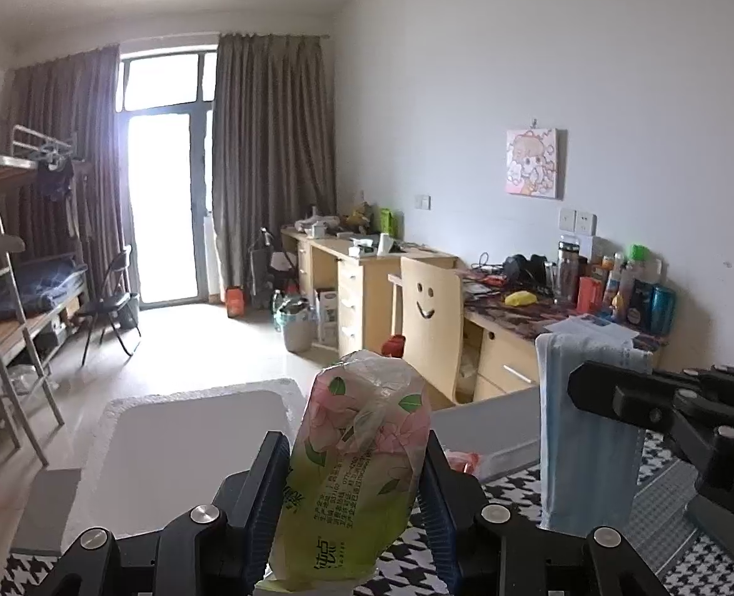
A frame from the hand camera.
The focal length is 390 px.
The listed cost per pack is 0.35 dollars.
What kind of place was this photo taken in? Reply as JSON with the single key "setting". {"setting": "dormitory room"}
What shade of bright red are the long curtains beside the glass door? The curtains aren't red; they are a greyish brown.
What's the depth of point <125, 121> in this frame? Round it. 2.9 meters
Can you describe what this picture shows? A gripper holds a floral plastic-wrapped pack in a room with desks, a bunk bed, a chair with a smiley face cut into its back, and a bright glass door.
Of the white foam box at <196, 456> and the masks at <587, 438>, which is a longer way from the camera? the white foam box
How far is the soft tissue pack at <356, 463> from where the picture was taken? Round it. 0.1 meters
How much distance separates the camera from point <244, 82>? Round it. 3.1 meters
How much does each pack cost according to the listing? 0.35 dollars
